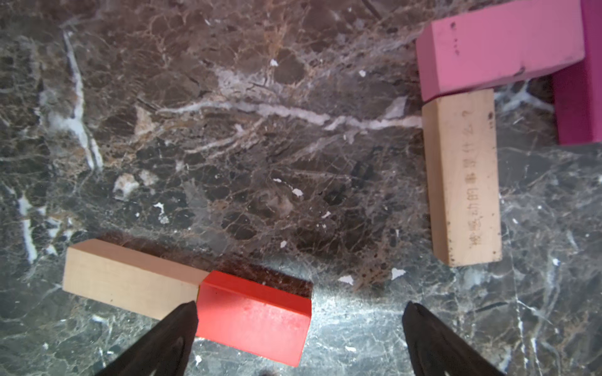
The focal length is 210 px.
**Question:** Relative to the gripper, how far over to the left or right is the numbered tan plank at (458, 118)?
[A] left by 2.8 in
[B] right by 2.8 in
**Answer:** B

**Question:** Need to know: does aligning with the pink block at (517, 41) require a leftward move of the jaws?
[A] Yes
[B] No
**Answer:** B

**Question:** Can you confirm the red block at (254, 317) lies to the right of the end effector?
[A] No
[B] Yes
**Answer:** A

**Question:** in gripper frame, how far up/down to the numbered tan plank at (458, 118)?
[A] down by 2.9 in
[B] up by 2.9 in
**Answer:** B

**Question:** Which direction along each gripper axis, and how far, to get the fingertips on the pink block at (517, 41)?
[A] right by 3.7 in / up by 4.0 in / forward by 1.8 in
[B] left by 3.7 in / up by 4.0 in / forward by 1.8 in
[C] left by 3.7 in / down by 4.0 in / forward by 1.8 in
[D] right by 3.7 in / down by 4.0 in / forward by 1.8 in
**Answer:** A

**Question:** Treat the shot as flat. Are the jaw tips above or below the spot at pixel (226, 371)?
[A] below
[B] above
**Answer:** B

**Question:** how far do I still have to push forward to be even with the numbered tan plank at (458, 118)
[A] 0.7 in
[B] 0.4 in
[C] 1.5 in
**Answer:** C

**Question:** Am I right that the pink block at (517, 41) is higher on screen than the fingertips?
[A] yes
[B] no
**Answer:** A

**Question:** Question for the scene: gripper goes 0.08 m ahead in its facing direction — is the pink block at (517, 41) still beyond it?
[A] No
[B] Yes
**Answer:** A

